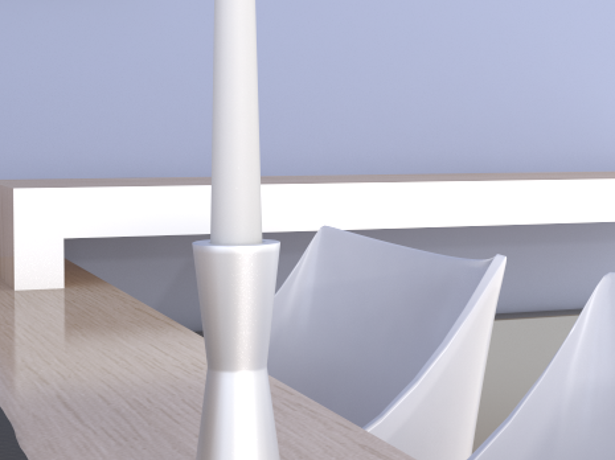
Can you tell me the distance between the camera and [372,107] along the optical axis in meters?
2.05

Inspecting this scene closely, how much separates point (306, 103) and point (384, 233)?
269 millimetres

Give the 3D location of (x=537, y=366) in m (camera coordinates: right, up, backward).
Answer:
(0.41, -0.24, -2.10)

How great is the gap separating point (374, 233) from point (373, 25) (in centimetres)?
36

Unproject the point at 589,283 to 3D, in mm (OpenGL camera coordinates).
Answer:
(530, -100, -2220)

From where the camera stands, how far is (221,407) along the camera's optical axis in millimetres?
541

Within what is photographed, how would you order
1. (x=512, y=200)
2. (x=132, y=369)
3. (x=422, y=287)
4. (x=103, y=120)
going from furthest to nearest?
(x=103, y=120) → (x=512, y=200) → (x=422, y=287) → (x=132, y=369)

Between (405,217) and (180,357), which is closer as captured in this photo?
(180,357)

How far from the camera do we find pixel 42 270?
1.41m

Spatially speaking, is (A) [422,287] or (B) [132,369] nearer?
(B) [132,369]

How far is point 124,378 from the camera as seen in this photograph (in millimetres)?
861

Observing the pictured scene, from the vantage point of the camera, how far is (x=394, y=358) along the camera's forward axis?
1302mm

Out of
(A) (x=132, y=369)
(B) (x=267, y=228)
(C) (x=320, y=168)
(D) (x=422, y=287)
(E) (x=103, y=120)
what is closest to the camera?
(A) (x=132, y=369)

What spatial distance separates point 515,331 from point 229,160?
161cm

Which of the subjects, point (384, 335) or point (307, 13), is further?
point (307, 13)

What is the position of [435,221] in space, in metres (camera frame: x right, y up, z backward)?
(0.17, 0.01, -1.59)

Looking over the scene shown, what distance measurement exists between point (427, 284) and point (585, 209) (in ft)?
1.59

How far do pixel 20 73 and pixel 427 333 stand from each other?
896mm

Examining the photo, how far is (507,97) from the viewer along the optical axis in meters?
2.14

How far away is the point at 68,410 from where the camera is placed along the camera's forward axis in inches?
29.8

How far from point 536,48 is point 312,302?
944mm

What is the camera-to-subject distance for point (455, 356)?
39.8 inches

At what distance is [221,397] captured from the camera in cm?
54
